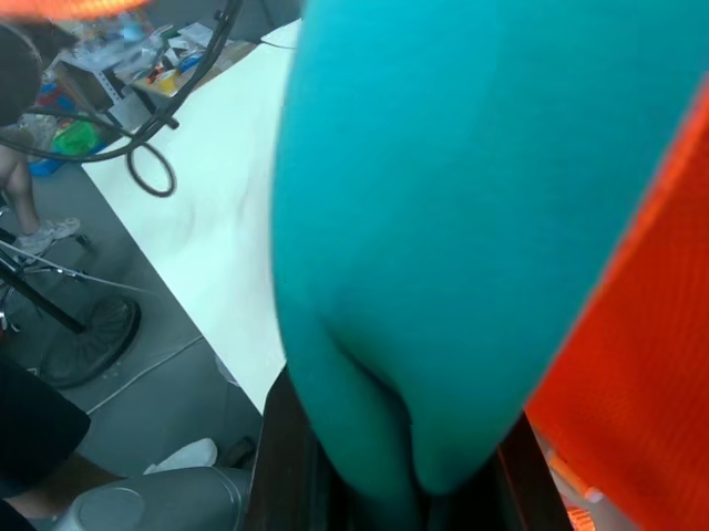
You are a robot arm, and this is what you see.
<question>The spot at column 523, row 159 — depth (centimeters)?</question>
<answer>4.8 cm or so.</answer>
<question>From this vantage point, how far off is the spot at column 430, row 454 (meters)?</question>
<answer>About 0.058 m from the camera.</answer>
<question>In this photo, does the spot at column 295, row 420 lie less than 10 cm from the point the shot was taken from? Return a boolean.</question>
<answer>True</answer>
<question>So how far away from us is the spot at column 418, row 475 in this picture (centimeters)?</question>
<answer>I'd estimate 6.0 cm.</answer>
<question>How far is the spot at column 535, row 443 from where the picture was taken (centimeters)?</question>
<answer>Looks like 6.2 cm.</answer>
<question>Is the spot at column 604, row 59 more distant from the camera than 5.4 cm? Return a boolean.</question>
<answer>False</answer>
